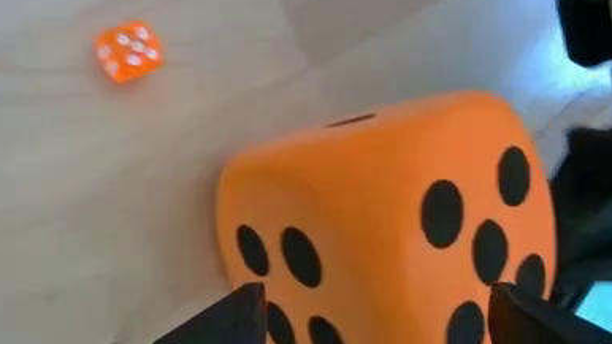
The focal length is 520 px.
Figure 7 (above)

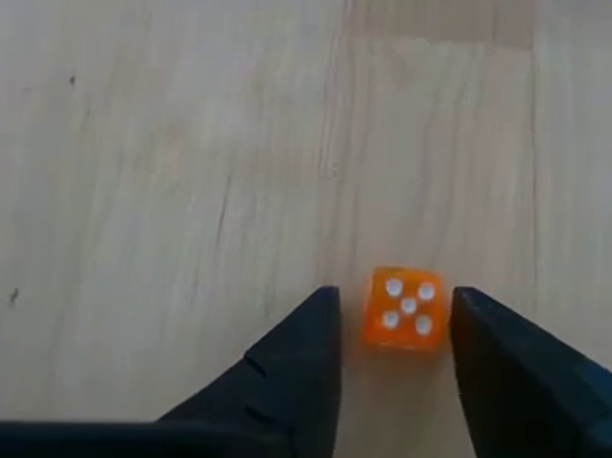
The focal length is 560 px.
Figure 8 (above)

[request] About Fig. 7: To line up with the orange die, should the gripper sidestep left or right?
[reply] left
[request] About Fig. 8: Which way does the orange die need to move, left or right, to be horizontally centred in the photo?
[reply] left
